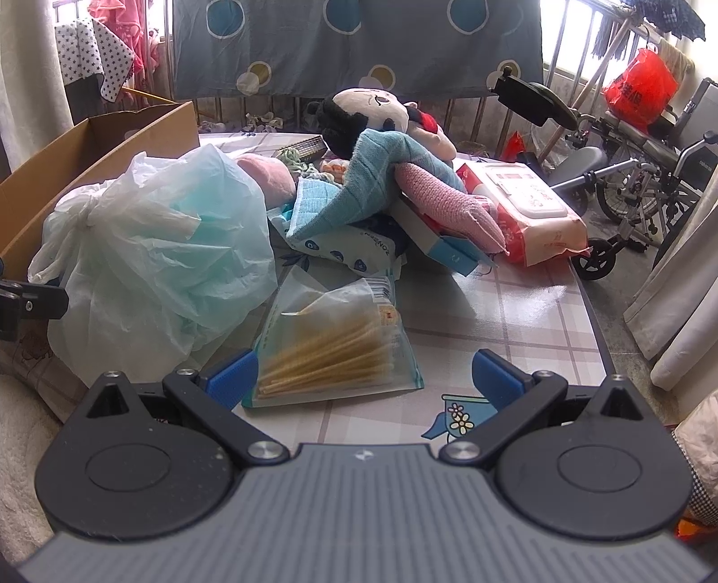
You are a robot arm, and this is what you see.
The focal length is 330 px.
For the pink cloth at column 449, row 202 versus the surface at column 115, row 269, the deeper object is the pink cloth at column 449, row 202.
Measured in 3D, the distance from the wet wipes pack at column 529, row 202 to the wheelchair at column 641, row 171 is 0.717 m.
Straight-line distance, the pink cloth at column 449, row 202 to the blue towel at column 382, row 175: 0.064 m.
